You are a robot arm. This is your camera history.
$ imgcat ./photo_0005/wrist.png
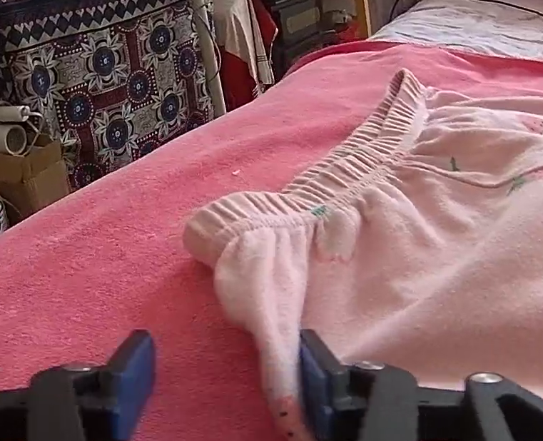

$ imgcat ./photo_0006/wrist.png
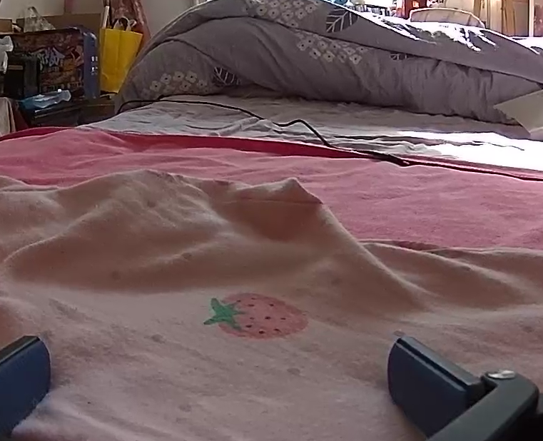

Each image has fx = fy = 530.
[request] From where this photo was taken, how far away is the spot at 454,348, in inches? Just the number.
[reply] 6.5
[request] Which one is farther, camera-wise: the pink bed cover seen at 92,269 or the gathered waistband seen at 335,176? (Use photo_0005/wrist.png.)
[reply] gathered waistband
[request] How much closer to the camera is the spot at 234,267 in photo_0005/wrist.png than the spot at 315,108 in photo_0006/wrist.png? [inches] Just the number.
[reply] 31.9
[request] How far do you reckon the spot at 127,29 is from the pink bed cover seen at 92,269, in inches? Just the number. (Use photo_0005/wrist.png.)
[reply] 48.5
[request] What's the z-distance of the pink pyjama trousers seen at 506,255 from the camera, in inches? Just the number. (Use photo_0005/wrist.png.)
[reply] 7.0
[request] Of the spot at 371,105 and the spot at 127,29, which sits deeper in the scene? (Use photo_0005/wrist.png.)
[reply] spot at 127,29
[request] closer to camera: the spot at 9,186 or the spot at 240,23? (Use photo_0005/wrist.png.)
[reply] spot at 9,186
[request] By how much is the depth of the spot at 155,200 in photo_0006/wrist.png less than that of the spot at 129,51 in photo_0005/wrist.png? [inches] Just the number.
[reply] 41.9
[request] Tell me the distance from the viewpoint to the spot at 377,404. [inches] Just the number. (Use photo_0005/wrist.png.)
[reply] 3.6
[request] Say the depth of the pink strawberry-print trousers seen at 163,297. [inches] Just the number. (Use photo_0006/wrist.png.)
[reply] 7.5
